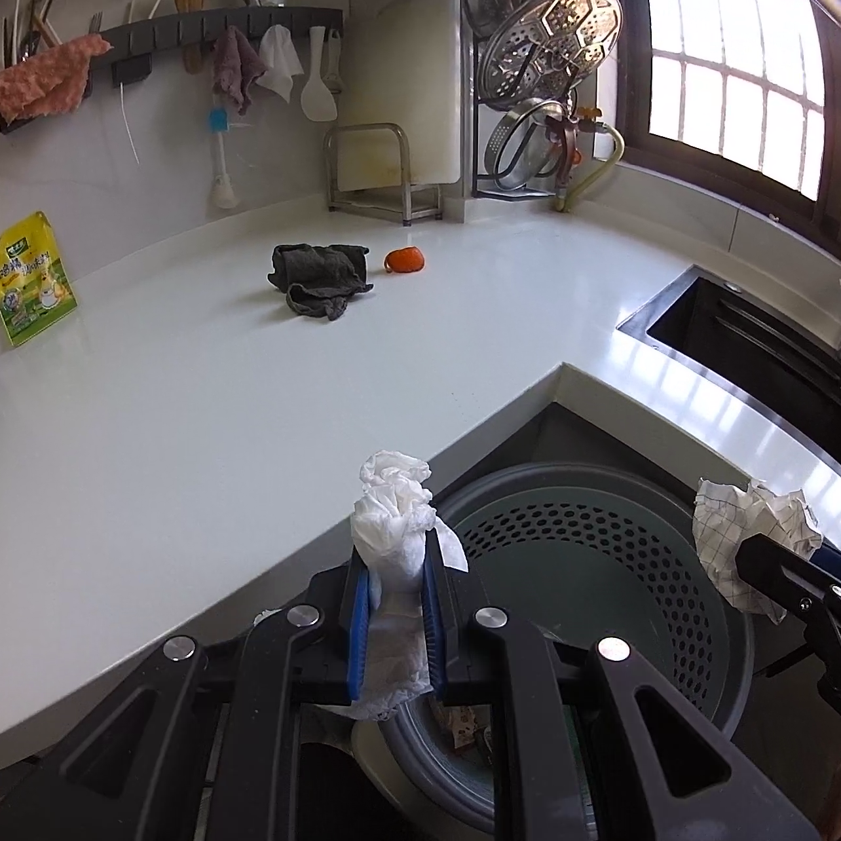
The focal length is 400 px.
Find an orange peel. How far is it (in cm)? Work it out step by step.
Position in the image: (404, 260)
Edges: (384, 265), (424, 257)
Apparent size = sqrt((424 - 384)**2 + (265 - 257)**2) = 41 px
Actual size ~ 4.2 cm
Distance from the camera = focal length * actual size / apparent size = 400 * 4.2 / 41 = 41.0 cm
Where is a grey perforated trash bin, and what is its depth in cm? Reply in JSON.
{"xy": [625, 557], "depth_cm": 30.4}
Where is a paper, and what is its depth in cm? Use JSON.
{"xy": [737, 531], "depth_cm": 10.8}
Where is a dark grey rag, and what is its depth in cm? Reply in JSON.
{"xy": [321, 278], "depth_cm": 35.4}
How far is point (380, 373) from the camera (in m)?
0.26
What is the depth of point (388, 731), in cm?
16.8
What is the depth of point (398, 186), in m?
0.55
